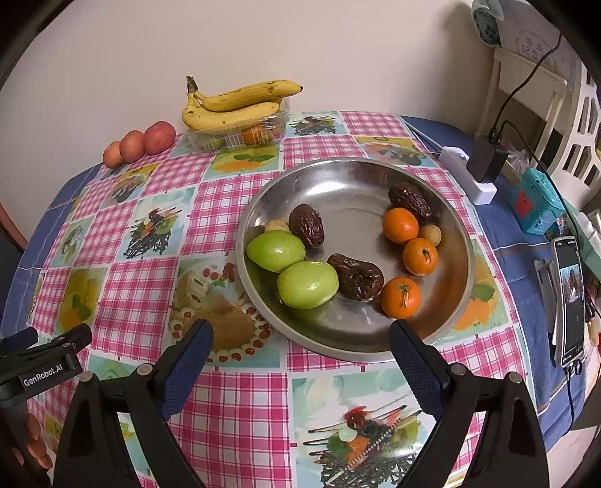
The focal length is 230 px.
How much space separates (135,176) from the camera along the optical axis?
35.7 cm

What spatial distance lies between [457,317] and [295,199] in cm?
21.2

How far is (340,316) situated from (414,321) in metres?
0.068

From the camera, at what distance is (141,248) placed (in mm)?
258

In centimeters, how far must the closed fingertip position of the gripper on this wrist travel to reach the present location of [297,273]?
6.0

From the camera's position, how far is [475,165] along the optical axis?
0.248 metres

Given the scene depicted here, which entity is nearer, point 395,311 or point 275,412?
point 275,412

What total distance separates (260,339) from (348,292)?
0.280 ft

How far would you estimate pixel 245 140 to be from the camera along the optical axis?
13.87 inches

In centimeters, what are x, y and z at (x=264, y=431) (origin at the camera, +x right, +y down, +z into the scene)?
(-2.7, 13.6, 14.1)

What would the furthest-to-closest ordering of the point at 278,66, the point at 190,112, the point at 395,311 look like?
the point at 278,66 > the point at 190,112 > the point at 395,311

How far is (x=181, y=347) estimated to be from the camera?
3.13 inches

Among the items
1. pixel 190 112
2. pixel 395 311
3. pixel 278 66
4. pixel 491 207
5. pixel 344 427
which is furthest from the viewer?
pixel 278 66

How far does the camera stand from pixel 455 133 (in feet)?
1.340

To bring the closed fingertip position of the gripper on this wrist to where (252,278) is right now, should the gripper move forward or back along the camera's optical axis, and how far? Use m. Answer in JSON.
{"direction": "forward", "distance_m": 0.061}

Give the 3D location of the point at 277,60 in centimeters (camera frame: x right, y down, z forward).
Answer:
(-4.5, -40.9, 34.4)

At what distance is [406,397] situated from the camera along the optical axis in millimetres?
149

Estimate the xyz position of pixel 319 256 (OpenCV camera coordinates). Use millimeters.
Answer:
(21, -2, 232)

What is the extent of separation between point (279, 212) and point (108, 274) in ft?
0.828

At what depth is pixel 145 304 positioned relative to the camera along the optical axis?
0.212 meters

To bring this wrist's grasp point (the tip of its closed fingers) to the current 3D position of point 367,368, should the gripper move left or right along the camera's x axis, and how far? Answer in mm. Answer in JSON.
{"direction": "right", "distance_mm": 55}

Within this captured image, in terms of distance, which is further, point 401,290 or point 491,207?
point 491,207

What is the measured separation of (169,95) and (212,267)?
46.8cm

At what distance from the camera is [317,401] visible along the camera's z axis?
156 mm

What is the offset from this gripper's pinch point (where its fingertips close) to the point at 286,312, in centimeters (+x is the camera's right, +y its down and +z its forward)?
(-1.2, 0.9, 5.8)

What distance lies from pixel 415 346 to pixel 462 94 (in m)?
0.644

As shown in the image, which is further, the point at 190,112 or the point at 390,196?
the point at 190,112
